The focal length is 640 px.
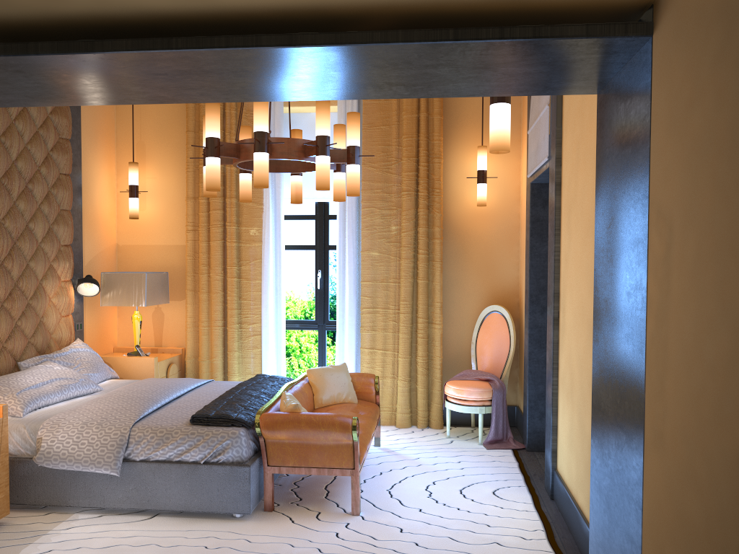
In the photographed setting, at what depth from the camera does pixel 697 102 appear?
140 centimetres

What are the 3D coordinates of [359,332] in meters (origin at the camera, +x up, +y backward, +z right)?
(-0.40, -6.04, -0.10)

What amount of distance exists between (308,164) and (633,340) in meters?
3.03

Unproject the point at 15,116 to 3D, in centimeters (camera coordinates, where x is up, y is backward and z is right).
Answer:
(127, -465, -257)

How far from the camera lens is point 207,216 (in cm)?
601

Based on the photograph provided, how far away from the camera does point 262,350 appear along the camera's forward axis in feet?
19.8

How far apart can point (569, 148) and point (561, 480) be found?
2.00 m

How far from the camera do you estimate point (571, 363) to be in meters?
3.68

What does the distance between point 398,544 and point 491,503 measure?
860mm

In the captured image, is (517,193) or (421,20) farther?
(517,193)

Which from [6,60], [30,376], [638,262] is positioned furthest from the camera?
[30,376]

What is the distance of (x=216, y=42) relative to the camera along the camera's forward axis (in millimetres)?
1808

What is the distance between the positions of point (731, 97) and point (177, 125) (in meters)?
5.71

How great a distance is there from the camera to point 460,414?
6009 mm

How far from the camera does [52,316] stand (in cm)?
509

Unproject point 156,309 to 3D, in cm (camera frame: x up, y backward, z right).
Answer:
(-19, -629, -210)

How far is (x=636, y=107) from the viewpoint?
71.6 inches

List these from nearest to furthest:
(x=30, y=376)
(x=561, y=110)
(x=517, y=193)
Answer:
(x=561, y=110) → (x=30, y=376) → (x=517, y=193)

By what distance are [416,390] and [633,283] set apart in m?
4.18

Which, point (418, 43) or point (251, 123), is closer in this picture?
point (418, 43)

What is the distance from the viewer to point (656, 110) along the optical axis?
1.66 meters

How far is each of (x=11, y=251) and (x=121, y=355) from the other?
171 centimetres
